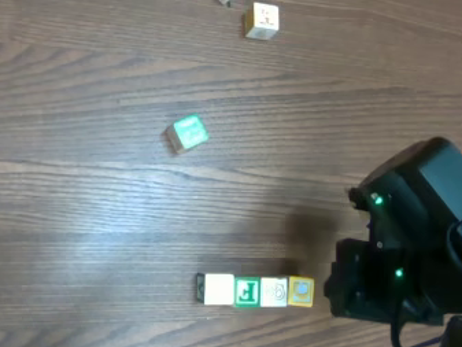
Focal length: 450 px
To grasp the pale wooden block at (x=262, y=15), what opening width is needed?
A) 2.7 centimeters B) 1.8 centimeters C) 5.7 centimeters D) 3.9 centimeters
D
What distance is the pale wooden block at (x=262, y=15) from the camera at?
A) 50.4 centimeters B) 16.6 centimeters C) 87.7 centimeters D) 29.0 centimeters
A
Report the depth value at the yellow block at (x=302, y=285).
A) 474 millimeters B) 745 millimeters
A
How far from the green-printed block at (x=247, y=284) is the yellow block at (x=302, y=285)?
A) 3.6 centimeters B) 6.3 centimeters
B
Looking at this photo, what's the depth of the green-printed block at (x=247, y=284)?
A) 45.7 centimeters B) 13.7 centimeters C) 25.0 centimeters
A
